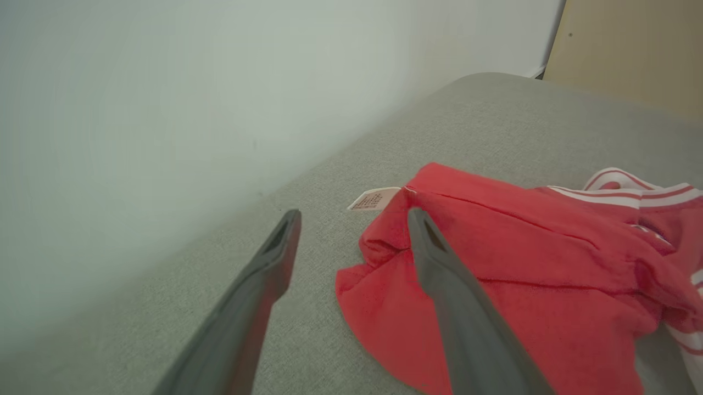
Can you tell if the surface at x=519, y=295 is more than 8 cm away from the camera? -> Yep.
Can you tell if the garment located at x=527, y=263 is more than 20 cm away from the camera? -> Nope.
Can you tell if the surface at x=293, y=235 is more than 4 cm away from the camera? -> Yep.
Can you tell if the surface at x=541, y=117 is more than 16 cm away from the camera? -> Yep.
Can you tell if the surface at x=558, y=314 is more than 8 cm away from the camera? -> Yep.
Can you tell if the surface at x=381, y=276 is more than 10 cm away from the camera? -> Yep.
